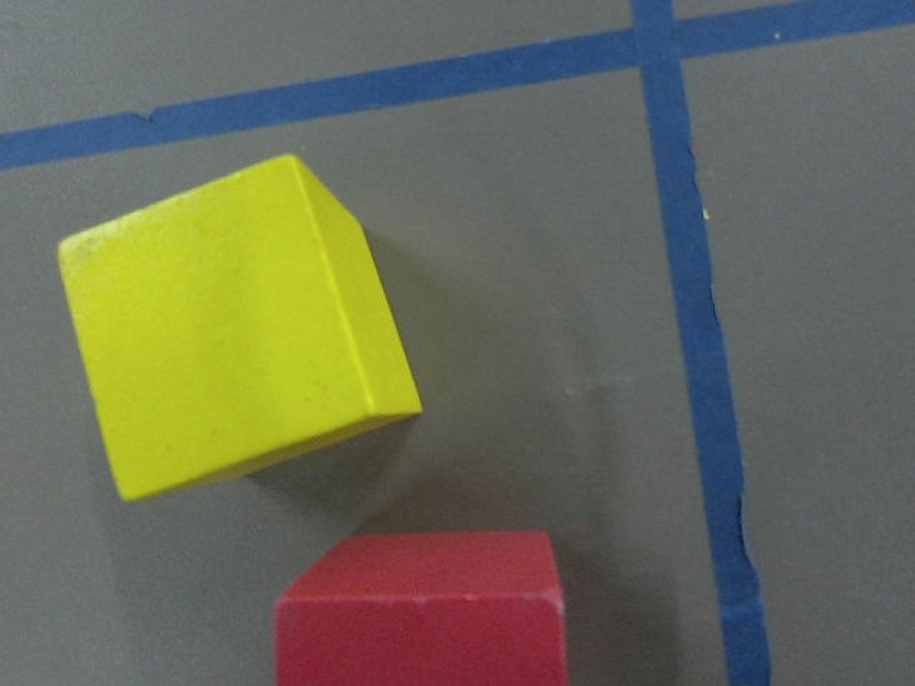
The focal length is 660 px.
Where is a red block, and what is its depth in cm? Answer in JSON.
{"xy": [405, 608], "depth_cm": 11.2}
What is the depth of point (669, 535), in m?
0.16
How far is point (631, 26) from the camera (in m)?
0.17
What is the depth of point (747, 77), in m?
0.16
